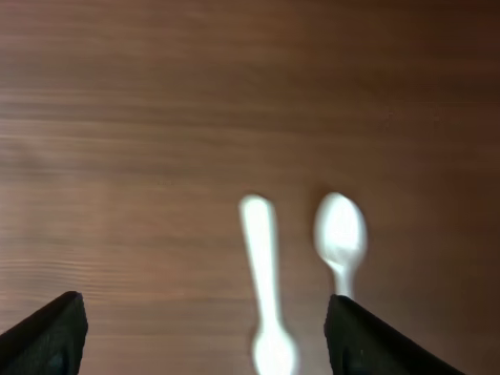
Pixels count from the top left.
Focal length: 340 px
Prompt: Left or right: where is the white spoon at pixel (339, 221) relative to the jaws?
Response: right

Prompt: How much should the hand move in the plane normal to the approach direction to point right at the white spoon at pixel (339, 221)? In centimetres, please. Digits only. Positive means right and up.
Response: [11.3, -7.7]

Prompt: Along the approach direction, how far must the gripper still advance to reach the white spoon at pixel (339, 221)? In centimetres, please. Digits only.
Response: 17.9

